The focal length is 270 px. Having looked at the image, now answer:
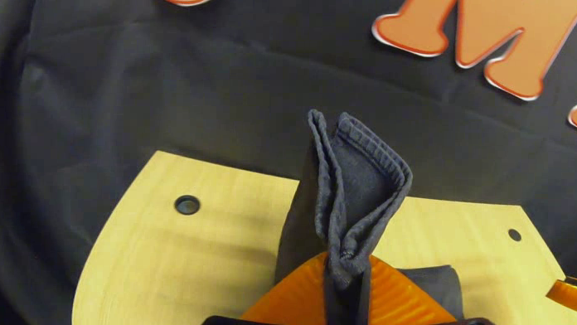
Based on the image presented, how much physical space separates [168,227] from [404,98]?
510 mm

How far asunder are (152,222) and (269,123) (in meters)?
0.322

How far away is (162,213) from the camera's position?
488mm

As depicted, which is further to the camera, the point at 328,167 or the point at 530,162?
the point at 530,162

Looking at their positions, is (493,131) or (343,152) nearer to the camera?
(343,152)

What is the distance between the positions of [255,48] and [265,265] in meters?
0.409

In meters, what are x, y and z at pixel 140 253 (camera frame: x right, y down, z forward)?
(-0.279, 0.187, 0.405)

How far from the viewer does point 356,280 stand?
118 mm

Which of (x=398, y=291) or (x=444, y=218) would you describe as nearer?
(x=398, y=291)

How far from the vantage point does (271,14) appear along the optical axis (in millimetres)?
335

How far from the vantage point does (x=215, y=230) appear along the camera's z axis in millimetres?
478

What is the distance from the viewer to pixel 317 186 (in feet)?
0.524

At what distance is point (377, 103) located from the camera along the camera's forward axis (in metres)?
0.421

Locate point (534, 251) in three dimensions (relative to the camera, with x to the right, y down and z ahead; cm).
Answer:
(66.9, 32.0, 47.1)

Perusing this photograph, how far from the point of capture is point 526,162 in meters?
0.470

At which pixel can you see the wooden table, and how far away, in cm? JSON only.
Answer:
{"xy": [166, 264], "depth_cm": 40.0}

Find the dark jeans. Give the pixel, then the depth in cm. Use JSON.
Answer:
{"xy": [357, 188], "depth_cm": 16.4}

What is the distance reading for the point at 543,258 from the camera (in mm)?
447

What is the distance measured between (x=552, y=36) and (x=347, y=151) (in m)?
0.462
